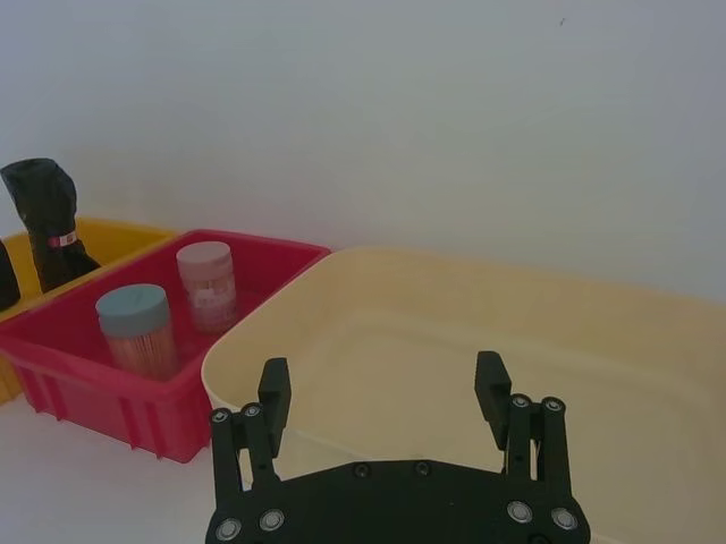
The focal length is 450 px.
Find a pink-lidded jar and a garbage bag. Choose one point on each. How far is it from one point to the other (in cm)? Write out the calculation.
Pink-lidded jar: at (205, 261), depth ≈ 40.9 cm
Garbage bag: at (41, 189), depth ≈ 40.3 cm
Gap in the image plane ≈ 16.3 cm
Depth gap = 40.9 − 40.3 = 0.6 cm
Total distance = √(gap in the image plane² + depth gap²) = √(16.3² + 0.6²) = 16.3 cm
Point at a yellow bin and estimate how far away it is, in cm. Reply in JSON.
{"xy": [111, 243], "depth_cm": 53.6}
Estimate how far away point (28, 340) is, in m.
0.344
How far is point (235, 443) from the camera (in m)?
0.143
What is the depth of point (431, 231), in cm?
45.2
